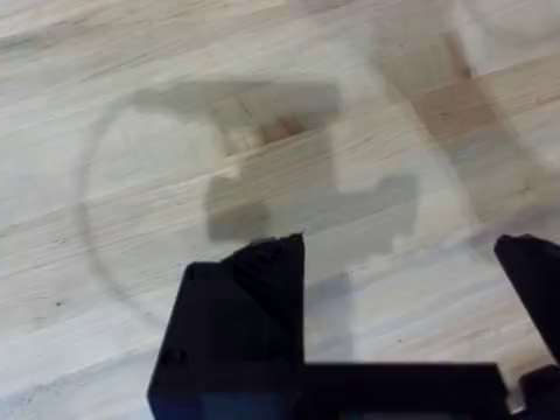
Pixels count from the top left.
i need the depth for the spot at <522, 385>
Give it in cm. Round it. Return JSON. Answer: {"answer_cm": 44}
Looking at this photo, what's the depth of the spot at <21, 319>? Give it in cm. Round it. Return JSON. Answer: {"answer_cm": 38}
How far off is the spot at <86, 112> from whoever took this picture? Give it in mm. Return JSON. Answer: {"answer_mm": 357}
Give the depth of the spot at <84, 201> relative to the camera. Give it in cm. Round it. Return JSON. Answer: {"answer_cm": 37}
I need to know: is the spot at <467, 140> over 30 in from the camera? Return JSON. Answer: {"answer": false}
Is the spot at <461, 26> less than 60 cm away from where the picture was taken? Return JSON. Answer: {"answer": true}
